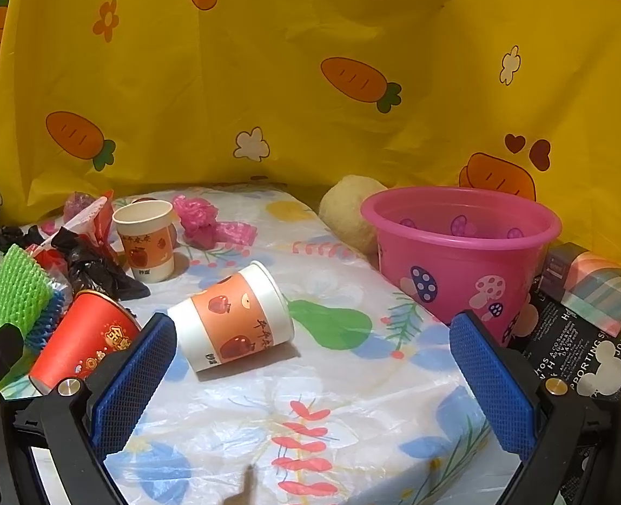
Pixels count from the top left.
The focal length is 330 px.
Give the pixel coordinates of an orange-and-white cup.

[234, 317]

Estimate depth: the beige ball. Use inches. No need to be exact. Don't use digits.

Twenty-one inches

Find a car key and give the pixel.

Not in this picture

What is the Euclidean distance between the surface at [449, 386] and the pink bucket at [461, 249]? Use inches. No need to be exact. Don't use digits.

Five inches

